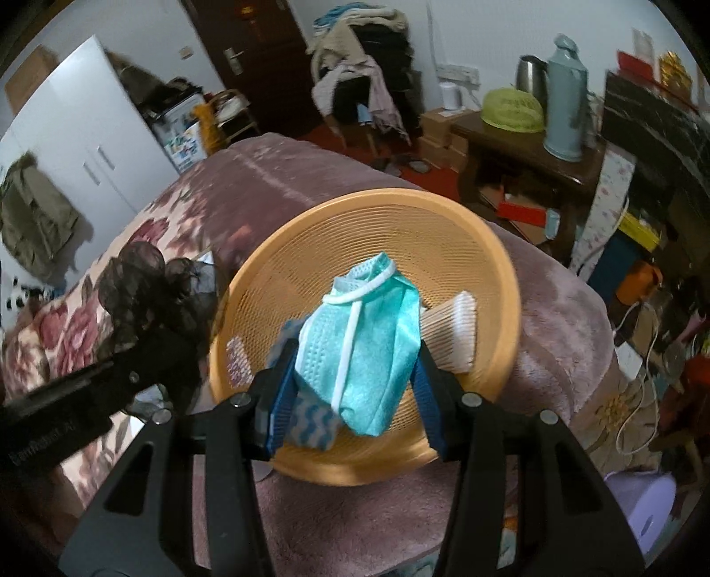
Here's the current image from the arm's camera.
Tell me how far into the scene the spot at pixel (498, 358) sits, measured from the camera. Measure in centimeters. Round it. 14
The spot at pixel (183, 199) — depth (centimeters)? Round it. 81
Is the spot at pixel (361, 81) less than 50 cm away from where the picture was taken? No
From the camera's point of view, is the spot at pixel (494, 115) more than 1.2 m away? No
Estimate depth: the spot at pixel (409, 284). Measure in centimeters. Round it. 11
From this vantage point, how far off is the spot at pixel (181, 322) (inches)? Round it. 5
